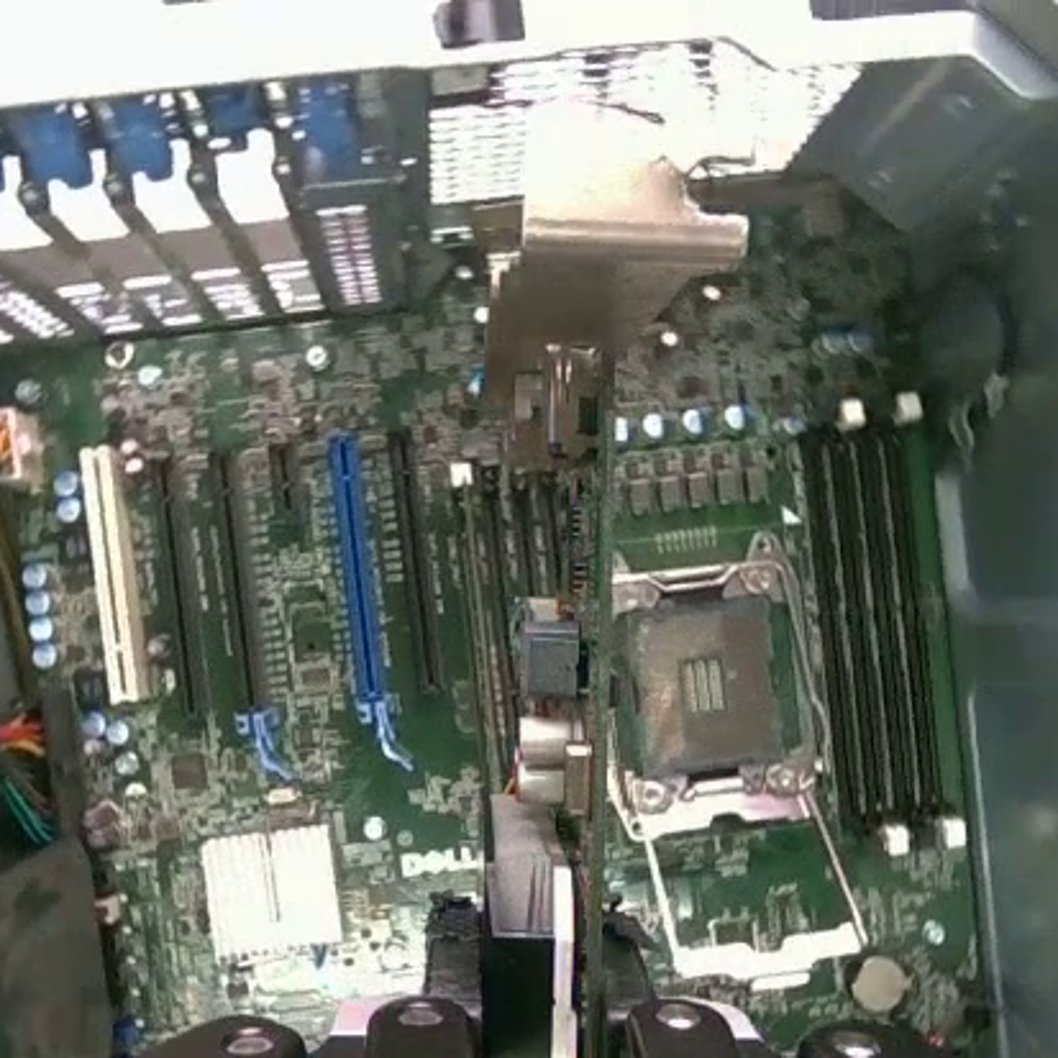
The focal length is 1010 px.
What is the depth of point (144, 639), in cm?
34.9
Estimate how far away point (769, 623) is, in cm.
35.7
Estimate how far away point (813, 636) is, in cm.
35.9
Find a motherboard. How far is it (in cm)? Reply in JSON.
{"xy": [293, 557], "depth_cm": 35.1}
